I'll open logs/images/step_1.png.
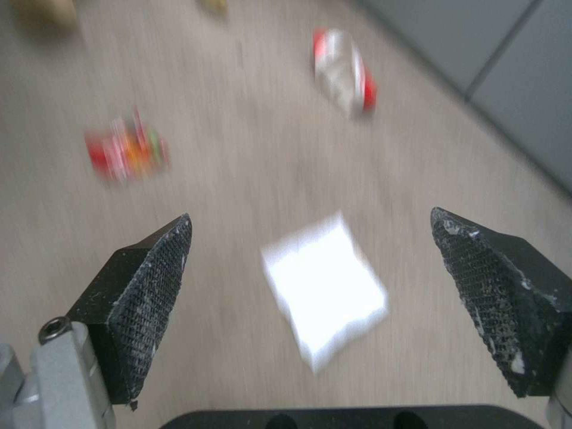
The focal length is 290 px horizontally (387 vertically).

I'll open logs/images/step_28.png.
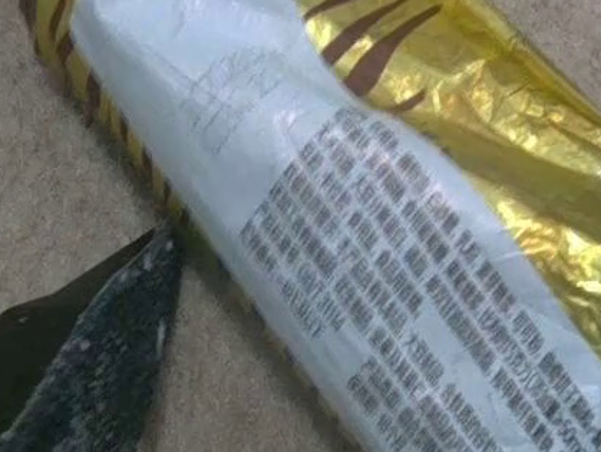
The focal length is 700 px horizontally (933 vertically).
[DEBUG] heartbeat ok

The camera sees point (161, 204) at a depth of 13 cm.
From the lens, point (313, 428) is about 13 cm away.
